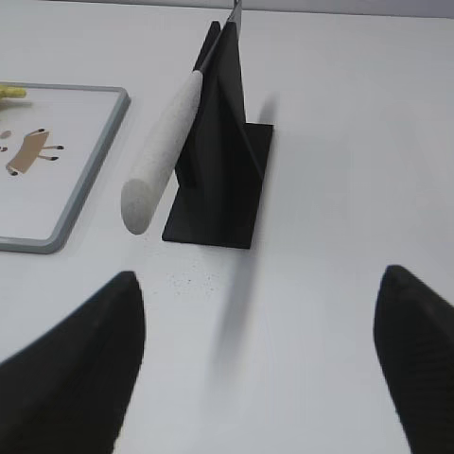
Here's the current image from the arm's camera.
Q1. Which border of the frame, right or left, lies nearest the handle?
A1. Left.

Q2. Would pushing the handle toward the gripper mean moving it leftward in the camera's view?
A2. No.

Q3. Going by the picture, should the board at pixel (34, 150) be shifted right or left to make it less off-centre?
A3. Right.

